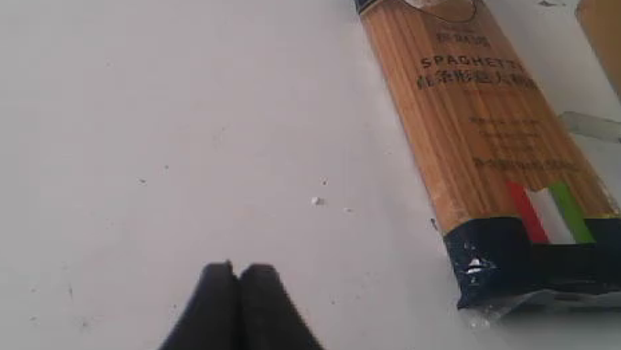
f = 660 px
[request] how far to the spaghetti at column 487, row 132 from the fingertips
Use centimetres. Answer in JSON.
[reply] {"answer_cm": 27.5}
